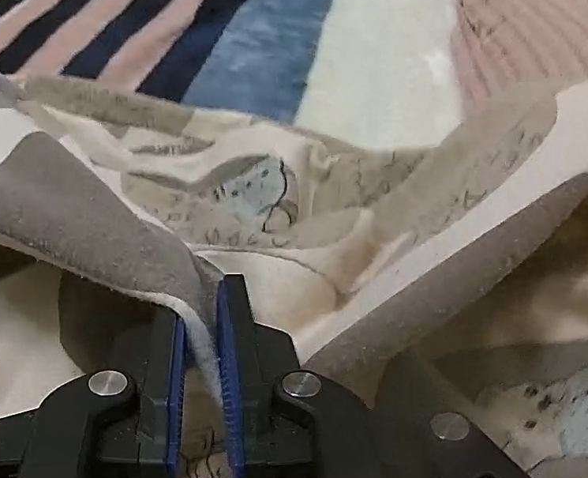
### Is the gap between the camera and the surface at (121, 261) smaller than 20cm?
Yes

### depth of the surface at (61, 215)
The surface at (61, 215) sits about 12.9cm away.

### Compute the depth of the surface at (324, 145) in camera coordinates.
That's 21.4cm.

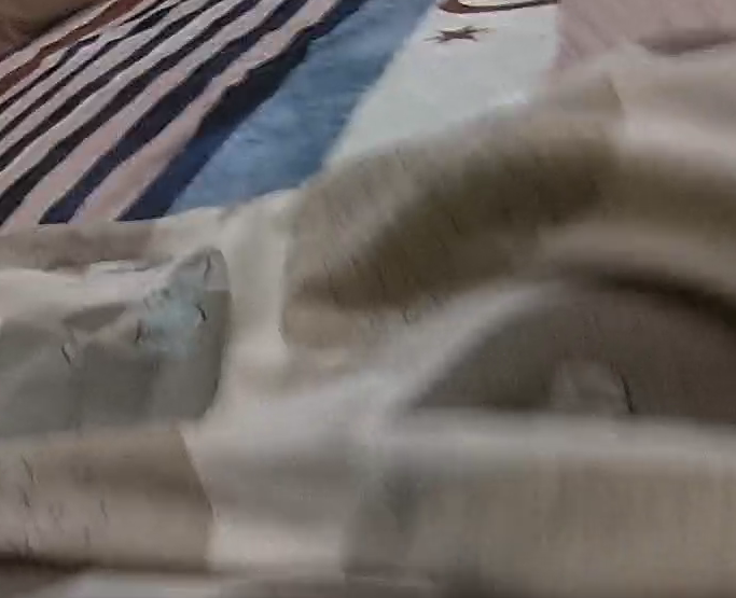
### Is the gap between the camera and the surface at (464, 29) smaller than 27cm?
No

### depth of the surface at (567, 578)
The surface at (567, 578) sits about 9.5cm away.

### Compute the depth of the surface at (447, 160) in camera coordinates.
That's 13.5cm.

